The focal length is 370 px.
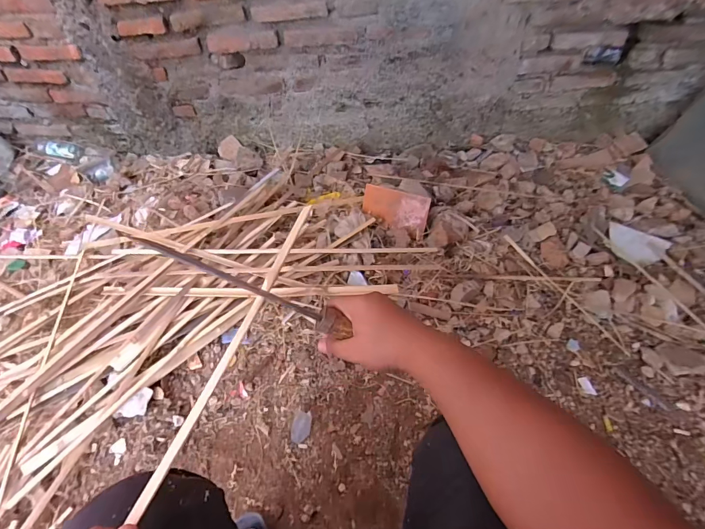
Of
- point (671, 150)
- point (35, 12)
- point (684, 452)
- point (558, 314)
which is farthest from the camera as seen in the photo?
point (671, 150)

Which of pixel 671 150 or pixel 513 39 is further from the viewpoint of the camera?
pixel 671 150

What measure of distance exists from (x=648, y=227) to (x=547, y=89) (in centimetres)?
56.4

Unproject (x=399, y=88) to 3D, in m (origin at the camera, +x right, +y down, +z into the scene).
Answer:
(0.157, -0.591, 1.244)

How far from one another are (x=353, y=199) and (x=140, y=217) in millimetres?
672

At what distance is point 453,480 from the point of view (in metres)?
0.36

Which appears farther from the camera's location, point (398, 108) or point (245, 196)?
point (398, 108)

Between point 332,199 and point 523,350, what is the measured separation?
695 millimetres

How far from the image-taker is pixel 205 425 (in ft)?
2.71

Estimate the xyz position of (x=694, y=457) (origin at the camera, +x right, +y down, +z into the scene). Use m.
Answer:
(0.687, 0.388, 0.745)

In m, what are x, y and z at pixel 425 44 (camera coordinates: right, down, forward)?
(0.226, -0.678, 1.144)

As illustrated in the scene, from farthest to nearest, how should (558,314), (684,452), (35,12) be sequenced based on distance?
(35,12), (558,314), (684,452)

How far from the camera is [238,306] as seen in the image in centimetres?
94.7

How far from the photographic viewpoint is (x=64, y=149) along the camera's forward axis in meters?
1.36

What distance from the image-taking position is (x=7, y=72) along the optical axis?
121.6cm

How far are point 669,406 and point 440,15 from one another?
3.808 ft

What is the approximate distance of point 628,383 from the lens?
84.9 centimetres

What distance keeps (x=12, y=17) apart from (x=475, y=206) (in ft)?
4.92

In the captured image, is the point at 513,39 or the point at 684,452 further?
the point at 513,39

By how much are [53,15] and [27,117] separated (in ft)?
1.50

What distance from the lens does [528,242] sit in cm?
106.7

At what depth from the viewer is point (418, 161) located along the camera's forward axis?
1.34m

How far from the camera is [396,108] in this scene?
1.30 m
